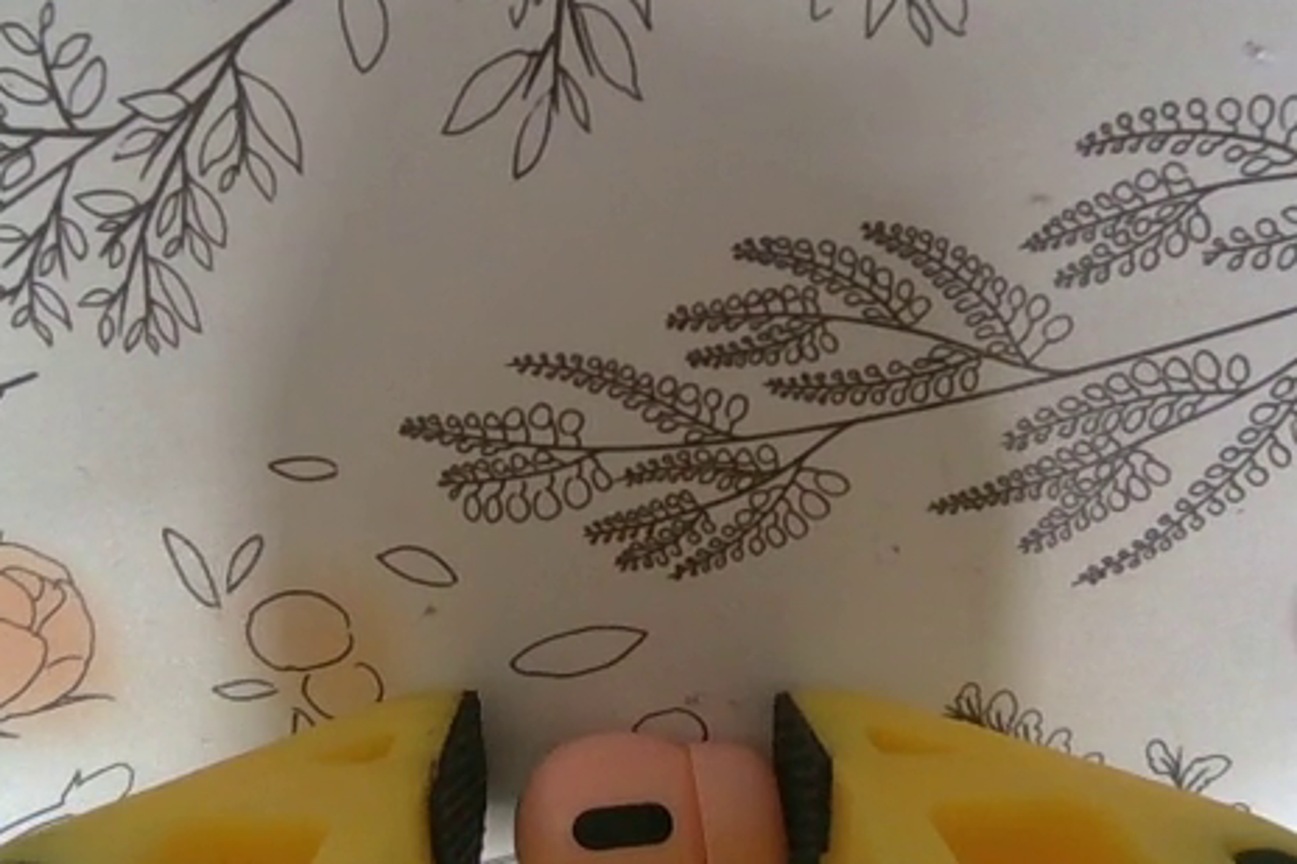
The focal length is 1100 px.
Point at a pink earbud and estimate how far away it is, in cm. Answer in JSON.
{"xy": [652, 834], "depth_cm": 8.5}
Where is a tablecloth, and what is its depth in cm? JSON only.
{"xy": [557, 353], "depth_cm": 8.3}
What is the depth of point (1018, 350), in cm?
8.2
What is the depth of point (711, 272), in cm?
8.1
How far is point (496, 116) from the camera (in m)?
0.08
